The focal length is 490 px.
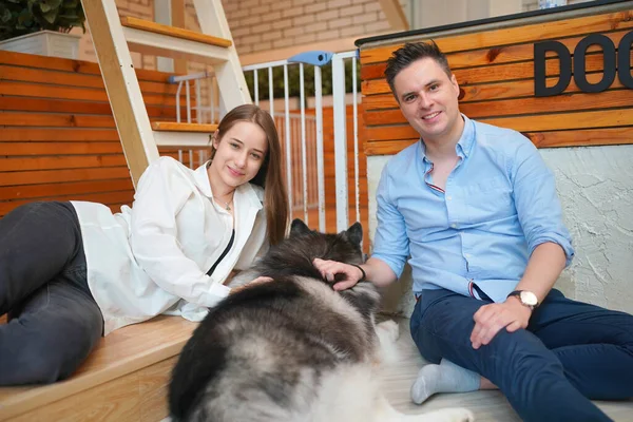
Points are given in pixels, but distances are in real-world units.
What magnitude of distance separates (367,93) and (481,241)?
0.96m

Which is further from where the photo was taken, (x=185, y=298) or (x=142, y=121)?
(x=142, y=121)

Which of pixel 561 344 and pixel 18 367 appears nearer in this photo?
pixel 18 367

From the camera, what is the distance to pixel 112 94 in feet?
7.19

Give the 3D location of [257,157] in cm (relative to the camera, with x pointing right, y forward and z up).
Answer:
(-24, 205, 22)

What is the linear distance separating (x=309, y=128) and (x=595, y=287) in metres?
4.22

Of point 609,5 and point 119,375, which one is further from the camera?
point 609,5

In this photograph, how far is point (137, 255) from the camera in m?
1.73

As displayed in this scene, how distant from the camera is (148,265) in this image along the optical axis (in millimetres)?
1721

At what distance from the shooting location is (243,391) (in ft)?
3.77

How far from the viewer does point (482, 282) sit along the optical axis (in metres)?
1.75

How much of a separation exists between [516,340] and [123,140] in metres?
1.77

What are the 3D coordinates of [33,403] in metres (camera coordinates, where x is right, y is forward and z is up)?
(-0.71, 1.25, -0.49)

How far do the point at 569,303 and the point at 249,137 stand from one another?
1312 millimetres

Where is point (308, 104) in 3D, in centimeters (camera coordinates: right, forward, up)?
(-10, 616, 132)

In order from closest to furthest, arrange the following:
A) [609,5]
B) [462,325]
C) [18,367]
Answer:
1. [18,367]
2. [462,325]
3. [609,5]

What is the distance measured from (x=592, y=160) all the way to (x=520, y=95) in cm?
39

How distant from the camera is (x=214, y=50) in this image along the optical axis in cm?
256

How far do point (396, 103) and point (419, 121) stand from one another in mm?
554

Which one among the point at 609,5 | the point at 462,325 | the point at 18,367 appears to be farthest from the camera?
the point at 609,5

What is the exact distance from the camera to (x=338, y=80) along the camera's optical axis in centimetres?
257

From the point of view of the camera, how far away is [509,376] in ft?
4.41

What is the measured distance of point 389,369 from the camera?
191 centimetres
